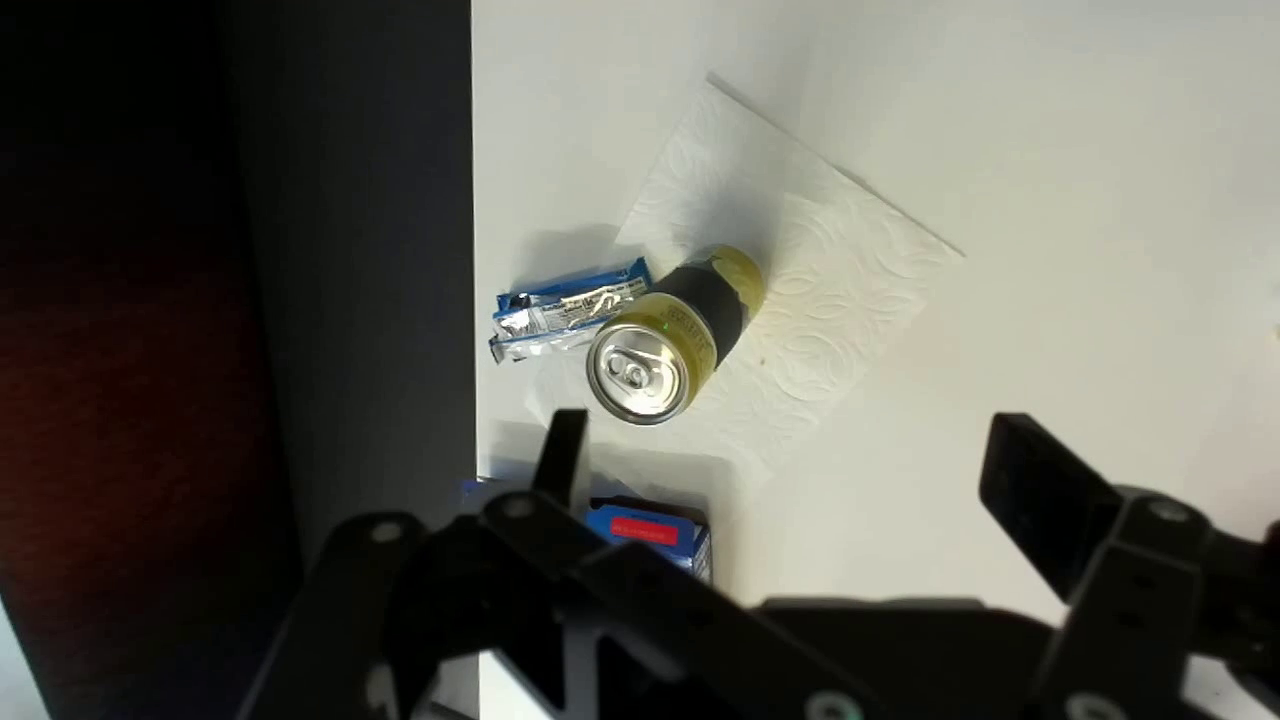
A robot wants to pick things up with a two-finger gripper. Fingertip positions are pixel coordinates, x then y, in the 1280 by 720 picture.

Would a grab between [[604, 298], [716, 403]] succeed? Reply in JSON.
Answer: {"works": true}

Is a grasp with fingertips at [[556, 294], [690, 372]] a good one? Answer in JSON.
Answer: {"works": false, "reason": "finger_hits_object"}

